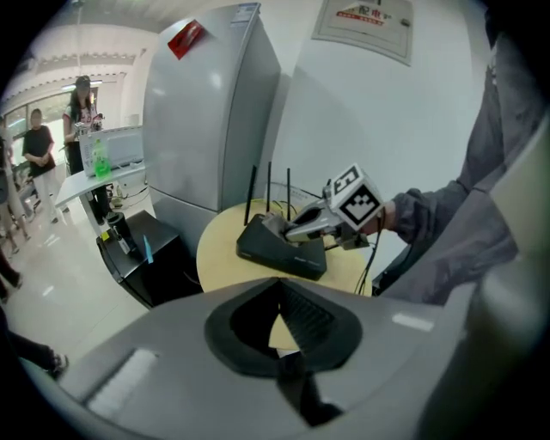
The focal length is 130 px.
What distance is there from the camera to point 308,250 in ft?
1.164

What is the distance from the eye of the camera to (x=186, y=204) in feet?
1.795

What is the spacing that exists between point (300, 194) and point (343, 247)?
1.477ft

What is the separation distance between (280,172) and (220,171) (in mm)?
323

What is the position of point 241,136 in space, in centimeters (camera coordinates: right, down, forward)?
(-15.3, -36.2, 49.7)

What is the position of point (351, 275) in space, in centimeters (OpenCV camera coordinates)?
(23.2, 17.5, 35.3)

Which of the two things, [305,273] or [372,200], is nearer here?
[372,200]

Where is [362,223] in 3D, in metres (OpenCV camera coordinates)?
(0.137, 0.007, 0.188)

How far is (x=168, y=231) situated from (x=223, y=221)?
45.8cm

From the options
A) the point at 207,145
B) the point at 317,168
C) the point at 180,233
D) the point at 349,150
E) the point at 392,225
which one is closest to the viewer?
the point at 392,225

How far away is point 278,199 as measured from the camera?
73.6 cm

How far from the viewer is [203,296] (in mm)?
68

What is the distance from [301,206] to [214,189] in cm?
42.8

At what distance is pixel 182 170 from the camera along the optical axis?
0.463 meters

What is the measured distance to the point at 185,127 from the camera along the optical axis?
366 mm

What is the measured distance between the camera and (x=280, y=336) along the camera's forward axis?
204mm

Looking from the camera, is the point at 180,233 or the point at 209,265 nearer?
the point at 209,265

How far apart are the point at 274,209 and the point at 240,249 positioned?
0.304m

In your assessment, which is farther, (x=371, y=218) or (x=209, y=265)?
(x=209, y=265)

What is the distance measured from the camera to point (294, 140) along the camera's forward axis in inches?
22.09

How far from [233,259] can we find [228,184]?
0.355m

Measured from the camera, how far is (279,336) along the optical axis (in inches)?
8.04

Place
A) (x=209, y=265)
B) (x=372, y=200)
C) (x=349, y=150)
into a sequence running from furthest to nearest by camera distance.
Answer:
1. (x=349, y=150)
2. (x=209, y=265)
3. (x=372, y=200)
